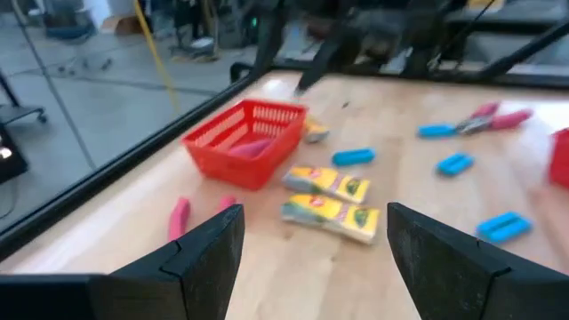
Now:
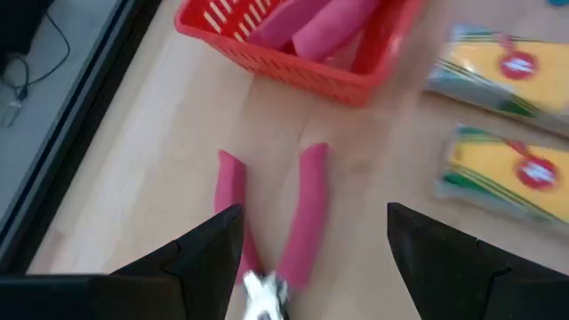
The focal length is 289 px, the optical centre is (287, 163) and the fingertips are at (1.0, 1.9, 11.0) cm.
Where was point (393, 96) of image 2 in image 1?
[272, 188]
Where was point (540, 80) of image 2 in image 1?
[321, 178]
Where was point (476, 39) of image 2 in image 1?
[303, 167]
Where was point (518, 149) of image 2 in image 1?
[312, 196]
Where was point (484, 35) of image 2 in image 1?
[305, 166]
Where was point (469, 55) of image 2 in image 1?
[299, 171]
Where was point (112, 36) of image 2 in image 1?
[138, 148]
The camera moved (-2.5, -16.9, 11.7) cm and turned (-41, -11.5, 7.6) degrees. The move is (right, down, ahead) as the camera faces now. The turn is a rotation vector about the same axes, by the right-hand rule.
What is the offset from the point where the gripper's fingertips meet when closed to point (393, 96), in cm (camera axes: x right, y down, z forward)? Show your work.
Match in image 1: (272, 188)
Lens distortion: small
With the camera's turn undone = (272, 188) rotated by (41, 11.5, -7.6) degrees = (324, -51)
Parallax in y = -51 − 96 = -147 px
Pixels from centre = -51 − 163 = -214 px
Depth = (focal length × move down − pixels from centre × move ahead) ÷ parallax = (289 × (-16.9) − (-214) × 11.7) ÷ (-147) = (-4884.1 − (-2503.8)) ÷ (-147) = -2380.3 ÷ (-147) = 16.2 cm
Right of the camera = (x − centre x) × depth ÷ focal length = (393 − 287) × 16.2 ÷ 289 = 5.9 cm
Down from the camera = (y − centre y) × depth ÷ focal length = (96 − 163) × 16.2 ÷ 289 = -3.8 cm
Offset = (right, down, depth) − fingertips = (5.9, -3.8, 16.2) − (1.0, 1.9, 11.0) = (4.9, -5.7, 5.2) cm
Is that point where the fingertips would close? no
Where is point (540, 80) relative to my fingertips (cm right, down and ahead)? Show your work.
Match in image 1: (321, 178)
Lens distortion: small
With the camera's turn undone = (321, 178) rotated by (41, 11.5, -7.6) degrees = (389, -82)
Parallax in y = -82 − 80 = -162 px
Pixels from centre = -82 − 163 = -245 px
Depth = (focal length × move down − pixels from centre × move ahead) ÷ parallax = (289 × (-16.9) − (-245) × 11.7) ÷ (-162) = (-4884.1 − (-2866.5)) ÷ (-162) = -2017.6 ÷ (-162) = 12.5 cm
Right of the camera ≈ 11.2 cm
Down from the camera ≈ -3.6 cm
Offset = (right, down, depth) − fingertips = (11.2, -3.6, 12.5) − (1.0, 1.9, 11.0) = (10.2, -5.5, 1.5) cm
Is that point where the fingertips would close? no
